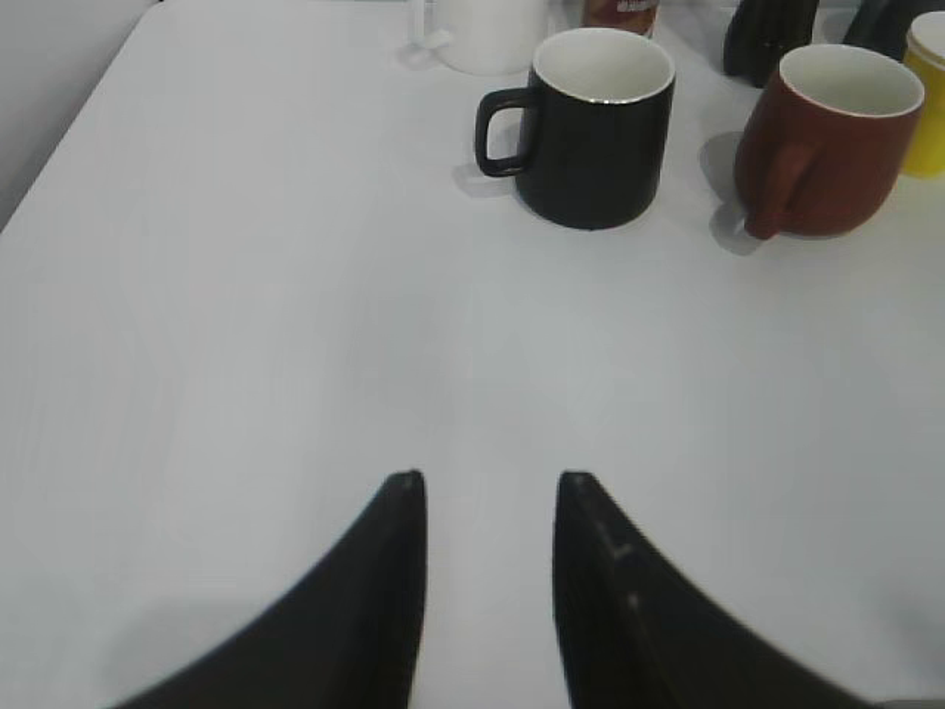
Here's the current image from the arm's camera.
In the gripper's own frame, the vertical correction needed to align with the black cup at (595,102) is 0.051 metres up.
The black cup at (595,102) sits 0.304 metres from the gripper's fingertips.
